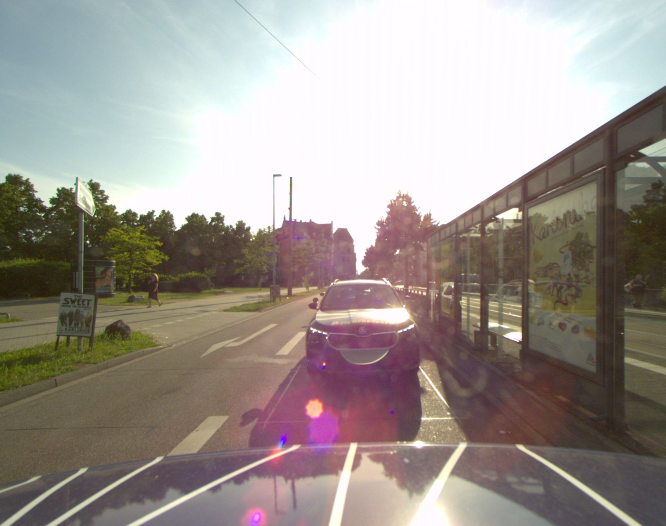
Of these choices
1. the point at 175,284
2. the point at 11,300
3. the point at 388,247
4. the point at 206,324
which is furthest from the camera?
the point at 175,284

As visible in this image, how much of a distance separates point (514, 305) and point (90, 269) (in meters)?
28.0

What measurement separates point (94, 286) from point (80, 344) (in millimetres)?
17079

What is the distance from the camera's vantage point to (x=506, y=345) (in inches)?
185

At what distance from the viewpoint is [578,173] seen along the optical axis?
2895 millimetres

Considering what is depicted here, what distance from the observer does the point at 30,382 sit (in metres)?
5.44

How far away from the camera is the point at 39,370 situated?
19.7 feet

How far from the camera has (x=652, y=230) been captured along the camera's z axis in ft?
116

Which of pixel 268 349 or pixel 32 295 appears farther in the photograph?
pixel 32 295

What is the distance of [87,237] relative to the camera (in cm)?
4364

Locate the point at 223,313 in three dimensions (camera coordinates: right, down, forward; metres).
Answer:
(-5.20, 2.47, 15.93)

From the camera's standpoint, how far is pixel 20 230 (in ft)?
119

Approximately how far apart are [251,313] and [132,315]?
5.01 metres

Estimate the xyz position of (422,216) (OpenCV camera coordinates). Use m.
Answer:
(4.67, -2.35, 16.45)

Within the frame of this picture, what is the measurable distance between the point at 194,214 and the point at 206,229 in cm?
350

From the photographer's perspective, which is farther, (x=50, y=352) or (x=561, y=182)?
(x=50, y=352)

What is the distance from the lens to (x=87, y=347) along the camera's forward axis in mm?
6737

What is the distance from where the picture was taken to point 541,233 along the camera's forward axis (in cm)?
352

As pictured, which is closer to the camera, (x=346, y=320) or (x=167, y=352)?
(x=346, y=320)

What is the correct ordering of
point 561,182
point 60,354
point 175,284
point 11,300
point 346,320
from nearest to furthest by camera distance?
point 561,182 → point 346,320 → point 60,354 → point 11,300 → point 175,284

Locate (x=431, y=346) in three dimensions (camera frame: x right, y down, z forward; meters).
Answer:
(2.24, 1.89, 7.02)

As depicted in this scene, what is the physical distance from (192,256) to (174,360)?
53379 millimetres

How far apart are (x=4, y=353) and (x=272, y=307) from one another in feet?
39.9
